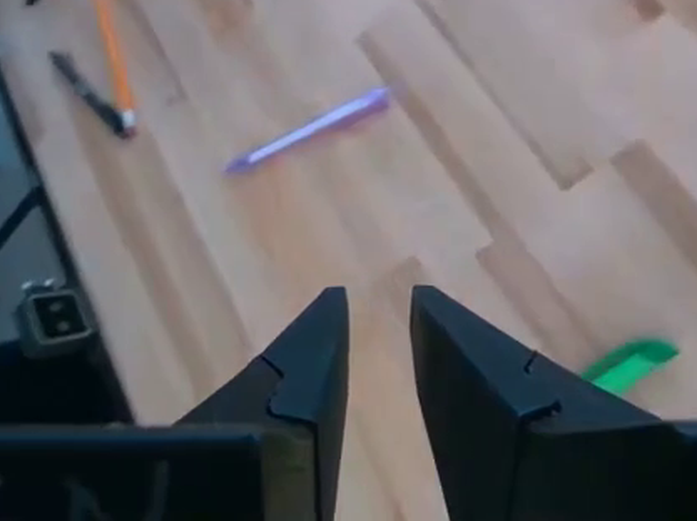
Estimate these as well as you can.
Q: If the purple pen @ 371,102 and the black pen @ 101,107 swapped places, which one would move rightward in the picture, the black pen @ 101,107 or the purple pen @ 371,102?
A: the black pen
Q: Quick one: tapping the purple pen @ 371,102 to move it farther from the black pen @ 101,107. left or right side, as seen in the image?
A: left
